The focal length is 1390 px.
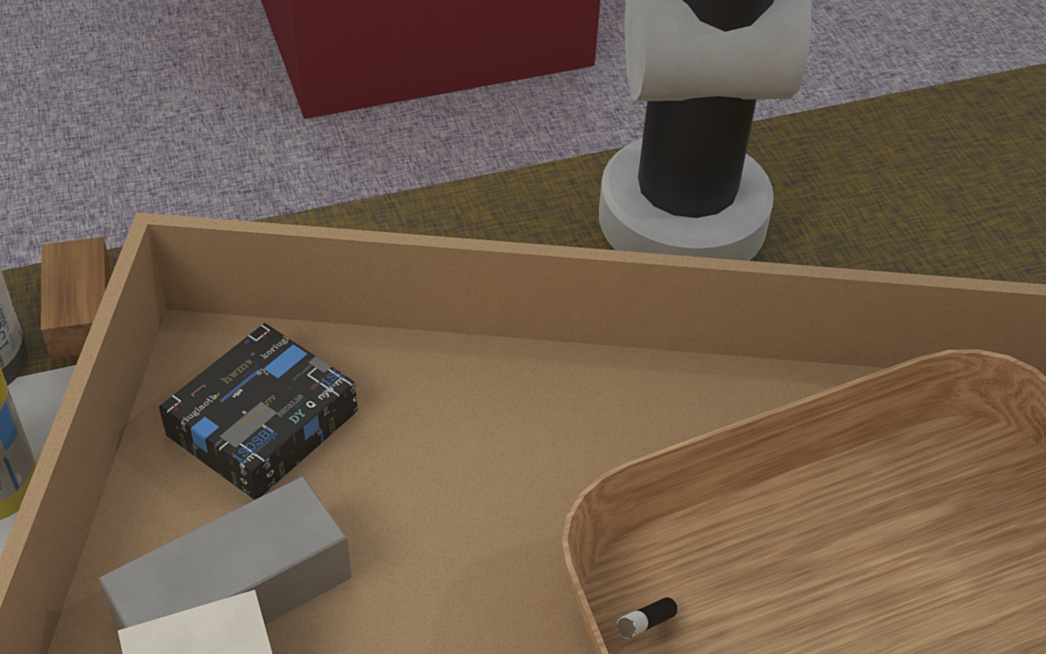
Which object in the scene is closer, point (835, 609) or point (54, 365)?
point (835, 609)

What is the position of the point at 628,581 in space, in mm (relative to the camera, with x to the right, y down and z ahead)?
(55, 131, 716)

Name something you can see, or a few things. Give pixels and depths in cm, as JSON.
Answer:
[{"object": "battery", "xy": [646, 617], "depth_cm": 66.6}, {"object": "box", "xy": [259, 409], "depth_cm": 76.6}]

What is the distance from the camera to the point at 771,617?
0.683 m

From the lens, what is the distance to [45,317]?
81.4 cm

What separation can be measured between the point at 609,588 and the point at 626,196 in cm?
27.9

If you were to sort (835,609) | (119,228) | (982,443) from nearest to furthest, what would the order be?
1. (835,609)
2. (982,443)
3. (119,228)

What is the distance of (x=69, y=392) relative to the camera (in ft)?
2.338

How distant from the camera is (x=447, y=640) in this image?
2.311 feet

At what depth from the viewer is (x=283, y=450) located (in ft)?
2.477

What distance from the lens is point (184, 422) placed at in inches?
29.85

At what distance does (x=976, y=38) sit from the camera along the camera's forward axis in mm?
2225

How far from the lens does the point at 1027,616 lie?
2.151 ft

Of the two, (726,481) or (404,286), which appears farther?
(404,286)

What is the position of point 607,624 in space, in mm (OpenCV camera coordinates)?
(43, 150, 699)

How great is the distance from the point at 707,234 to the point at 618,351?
0.097 meters

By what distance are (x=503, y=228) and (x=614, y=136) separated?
1144 mm

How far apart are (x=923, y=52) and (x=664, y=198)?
1.473 meters
